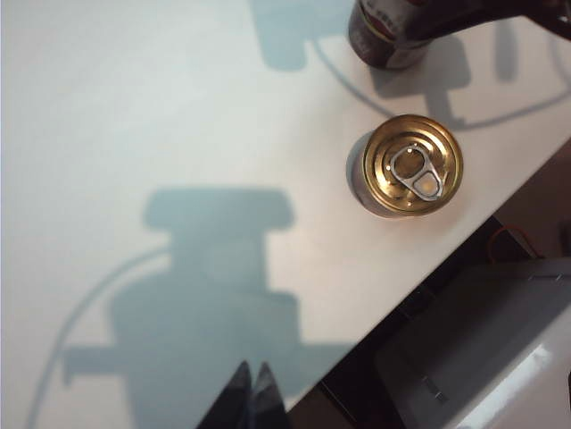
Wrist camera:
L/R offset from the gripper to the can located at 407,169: Right by 2.7 in.
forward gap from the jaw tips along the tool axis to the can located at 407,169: 5.5 in.
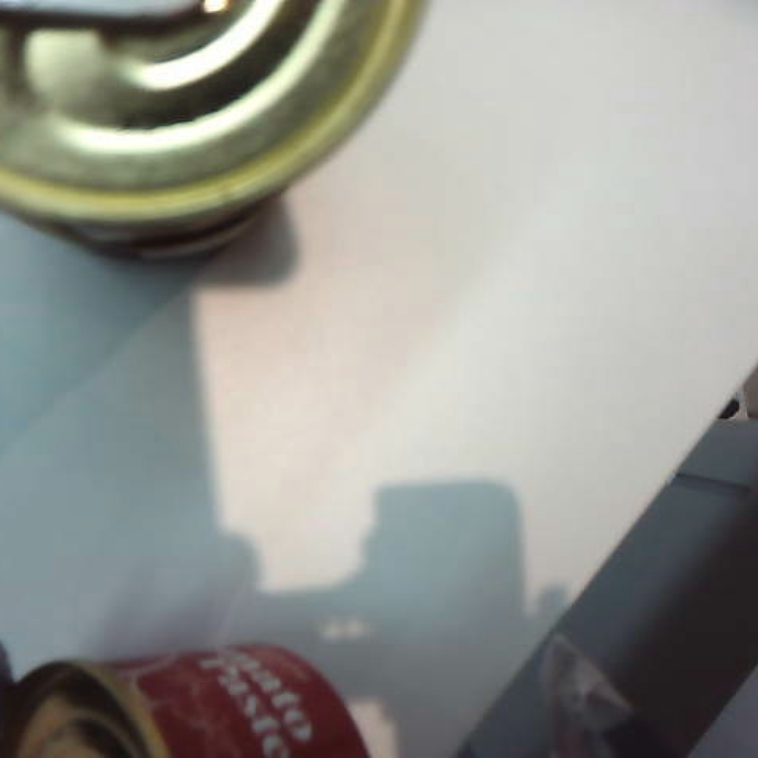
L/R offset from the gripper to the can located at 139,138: Left by 0.3 in.
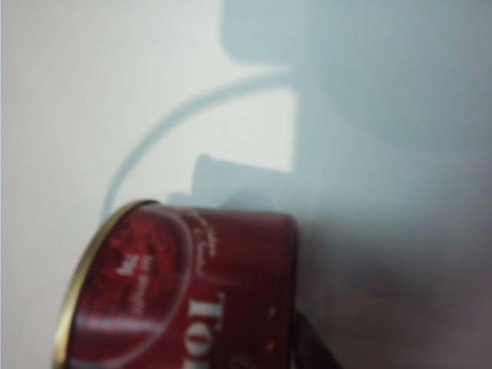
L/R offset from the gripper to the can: Left by 0.6 in.
